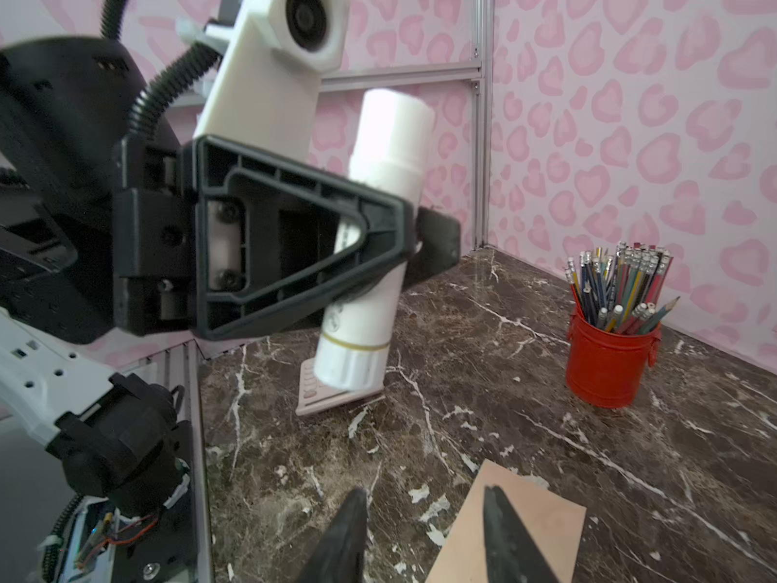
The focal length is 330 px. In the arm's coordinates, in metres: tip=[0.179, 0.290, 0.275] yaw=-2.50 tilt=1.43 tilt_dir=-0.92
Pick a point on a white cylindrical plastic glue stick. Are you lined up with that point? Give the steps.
White cylindrical plastic glue stick: pixel (397, 118)
Spot straight below the gripper: below the picture
Error right in the picture ≈ 0.001 m
Error up in the picture ≈ 0.060 m
Picture right, in the arm's axes = (cos(yaw), sin(yaw)) = (cos(-2.50), sin(-2.50)) = (-0.801, -0.598)
Picture up, in the arm's axes = (-sin(yaw), cos(yaw)) = (0.598, -0.801)
Move = error right * picture right + error up * picture up = 0.001 * (-0.801, -0.598) + 0.060 * (0.598, -0.801) = (0.035, -0.049) m
New position = tip + move = (0.179, 0.290) + (0.035, -0.049) = (0.214, 0.241) m
Distance to move = sqrt(0.035^2 + (-0.049)^2) = 0.060 m
Lined up (within 0.02 m)? 0.060 >= 0.02, so no
